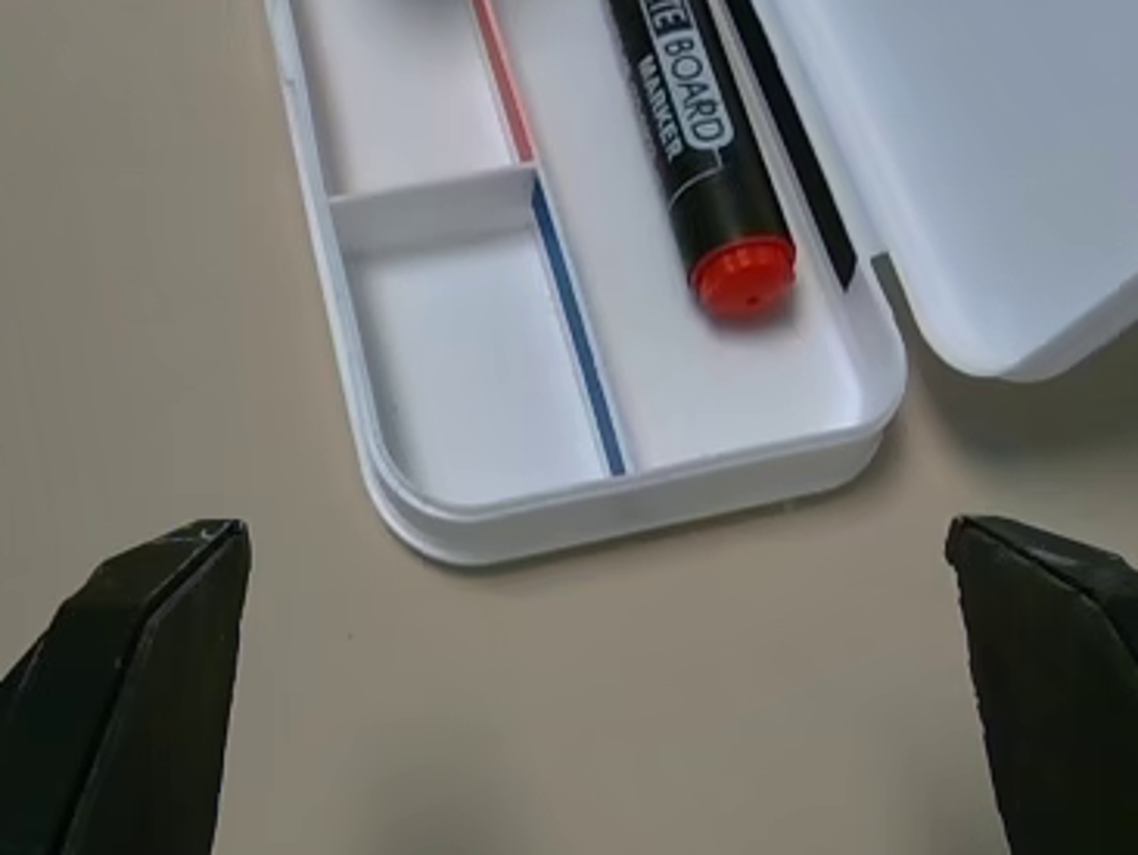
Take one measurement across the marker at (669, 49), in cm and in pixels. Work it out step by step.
Physical span ≈ 1.6 cm
Endpoints: (627, 64), (715, 34)
Apparent span = √((715 - 627)² + (64 - 34)²) = 93 px
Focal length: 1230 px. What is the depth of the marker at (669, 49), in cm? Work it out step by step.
Distance from the camera = focal length × physical span / apparent span = 1230 × 1.6 / 93 = 21.2 cm
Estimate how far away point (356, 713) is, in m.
0.183
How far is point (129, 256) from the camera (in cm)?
21.4
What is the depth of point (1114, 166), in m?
0.170
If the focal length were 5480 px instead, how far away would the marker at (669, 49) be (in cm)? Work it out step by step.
Distance from the camera = focal length × physical span / apparent span = 5480 × 1.6 / 93 = 94.3 cm
